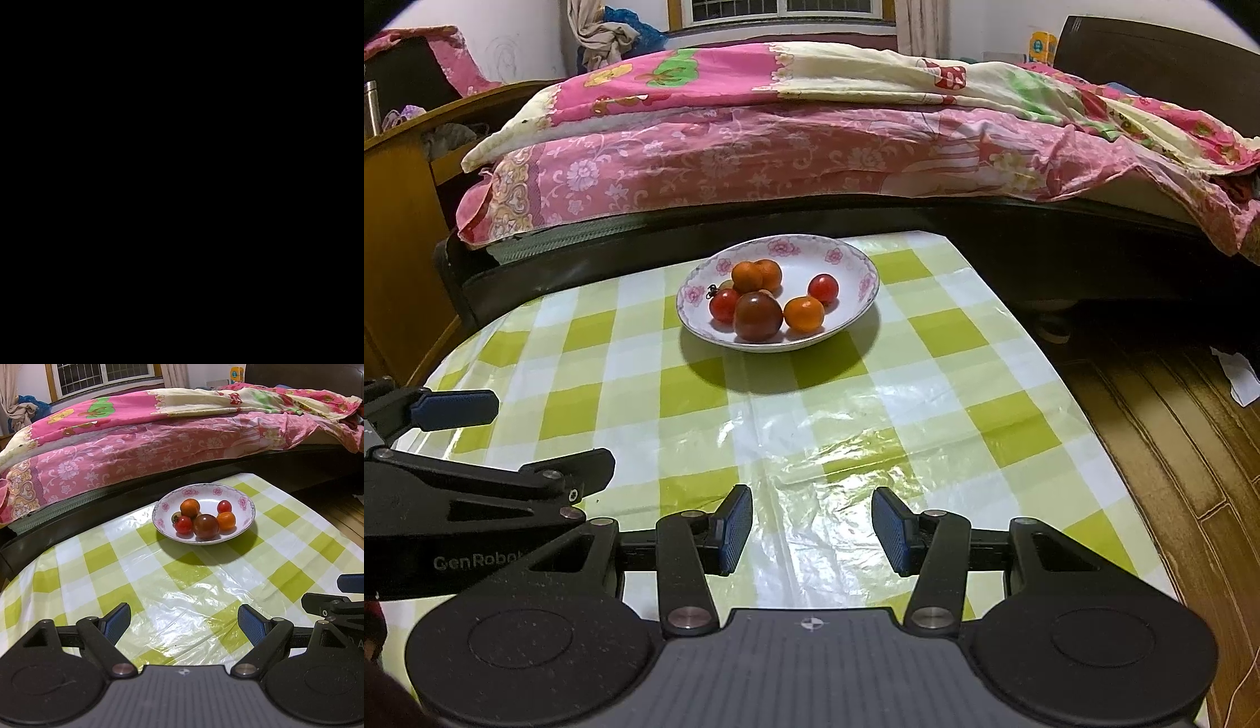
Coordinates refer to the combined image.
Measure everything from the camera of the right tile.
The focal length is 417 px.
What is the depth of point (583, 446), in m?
0.29
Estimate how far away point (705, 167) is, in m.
0.40
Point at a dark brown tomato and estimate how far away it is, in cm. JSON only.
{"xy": [757, 316], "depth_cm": 32.5}
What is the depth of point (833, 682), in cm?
4.4
